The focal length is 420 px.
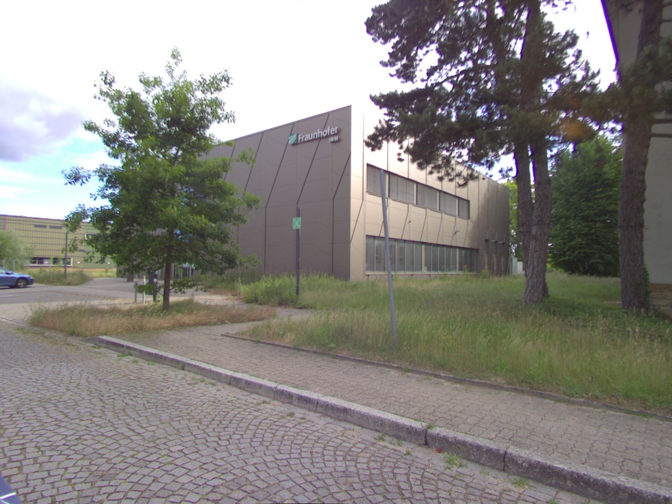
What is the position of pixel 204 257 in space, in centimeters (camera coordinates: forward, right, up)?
(1226, -393, -17)

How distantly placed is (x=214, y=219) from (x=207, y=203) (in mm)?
2130

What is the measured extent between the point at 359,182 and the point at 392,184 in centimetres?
426

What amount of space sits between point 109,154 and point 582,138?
33.5ft

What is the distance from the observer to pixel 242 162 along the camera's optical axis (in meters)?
11.2

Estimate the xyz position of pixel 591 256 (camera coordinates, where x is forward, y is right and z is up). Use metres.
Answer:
(44.35, 25.74, -0.44)

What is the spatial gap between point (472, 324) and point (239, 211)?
6.83 m

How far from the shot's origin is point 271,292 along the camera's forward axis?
16.5 metres

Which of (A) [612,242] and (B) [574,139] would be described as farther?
(A) [612,242]

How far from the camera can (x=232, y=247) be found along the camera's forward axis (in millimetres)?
12018

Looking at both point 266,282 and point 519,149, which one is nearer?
point 519,149

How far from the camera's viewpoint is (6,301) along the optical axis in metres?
17.7

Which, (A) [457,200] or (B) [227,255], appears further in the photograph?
(A) [457,200]

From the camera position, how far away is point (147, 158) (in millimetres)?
10413

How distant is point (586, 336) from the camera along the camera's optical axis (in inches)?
287

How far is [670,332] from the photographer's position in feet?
25.7

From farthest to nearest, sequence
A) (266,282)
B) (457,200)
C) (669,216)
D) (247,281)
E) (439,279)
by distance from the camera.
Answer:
(457,200) → (439,279) → (247,281) → (266,282) → (669,216)

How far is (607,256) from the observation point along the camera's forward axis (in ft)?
145

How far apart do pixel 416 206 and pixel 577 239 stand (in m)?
23.1

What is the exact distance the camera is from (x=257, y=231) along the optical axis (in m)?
27.3

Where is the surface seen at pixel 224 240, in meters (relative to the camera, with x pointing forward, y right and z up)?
(10.68, -2.90, 0.28)

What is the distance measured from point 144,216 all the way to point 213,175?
2.76 m

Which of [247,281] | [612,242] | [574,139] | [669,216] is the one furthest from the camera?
[612,242]
